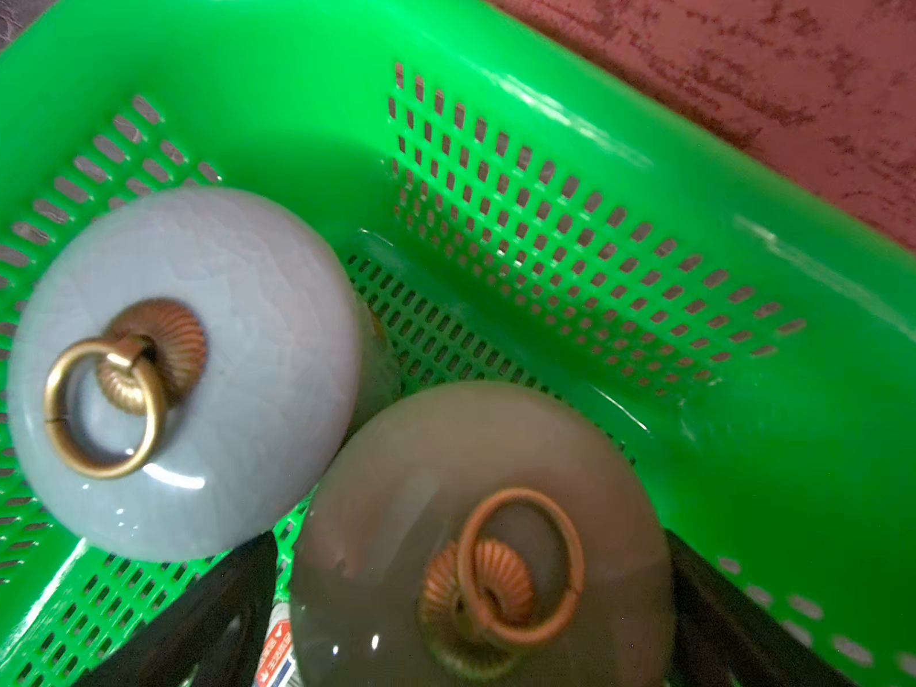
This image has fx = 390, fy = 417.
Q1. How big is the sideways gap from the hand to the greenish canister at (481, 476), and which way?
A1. 0.5 centimeters to the right or so.

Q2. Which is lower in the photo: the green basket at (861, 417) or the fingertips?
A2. In the photo, the fingertips appear lower than the green basket at (861, 417).

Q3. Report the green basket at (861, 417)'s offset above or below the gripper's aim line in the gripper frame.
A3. Roughly 2.8 centimeters up.

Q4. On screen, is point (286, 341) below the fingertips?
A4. No.

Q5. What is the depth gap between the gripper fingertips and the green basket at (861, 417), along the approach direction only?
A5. I'd say 1.6 centimeters.

